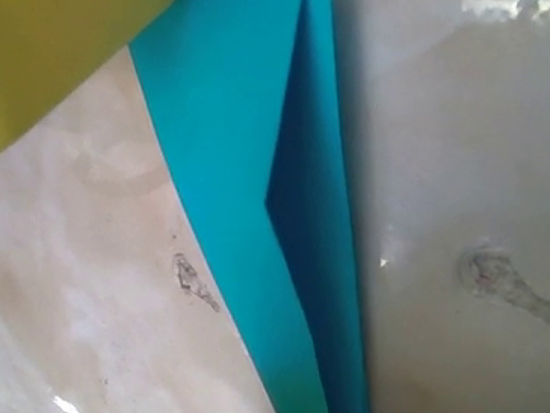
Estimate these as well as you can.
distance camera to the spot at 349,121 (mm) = 75
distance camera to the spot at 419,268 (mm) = 74
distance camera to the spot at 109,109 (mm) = 105
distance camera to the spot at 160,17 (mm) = 85
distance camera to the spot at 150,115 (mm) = 91
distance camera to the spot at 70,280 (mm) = 128
